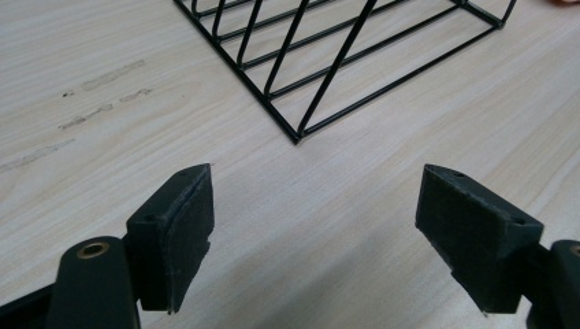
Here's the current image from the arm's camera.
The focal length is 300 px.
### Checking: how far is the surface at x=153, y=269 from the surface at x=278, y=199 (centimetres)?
Approximately 8.3 centimetres.

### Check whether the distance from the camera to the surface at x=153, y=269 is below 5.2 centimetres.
No

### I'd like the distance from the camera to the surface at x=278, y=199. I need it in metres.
It's 0.146 metres away.

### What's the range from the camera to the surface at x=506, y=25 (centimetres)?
Looks like 22.5 centimetres.

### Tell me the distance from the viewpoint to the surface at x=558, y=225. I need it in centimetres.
The depth is 14.4 centimetres.

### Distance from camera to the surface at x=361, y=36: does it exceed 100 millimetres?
Yes

